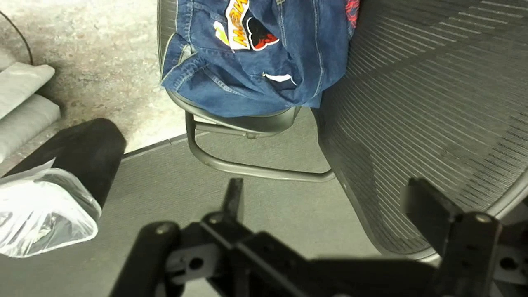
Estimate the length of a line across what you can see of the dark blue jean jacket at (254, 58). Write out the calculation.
Physical size ≈ 46.1 cm
Edges: (163, 58), (346, 58)
Apparent size = 346 - 163 = 183 px
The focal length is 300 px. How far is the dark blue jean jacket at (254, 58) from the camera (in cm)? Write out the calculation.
Depth = focal length · physical size / apparent size = 300 · 46.1 / 183 = 75.6 cm
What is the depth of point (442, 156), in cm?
48.6
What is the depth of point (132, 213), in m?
1.674
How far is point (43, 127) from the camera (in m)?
1.210
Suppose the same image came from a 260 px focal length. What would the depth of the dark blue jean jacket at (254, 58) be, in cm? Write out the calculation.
Depth = focal length · physical size / apparent size = 260 · 46.1 / 183 = 65.5 cm
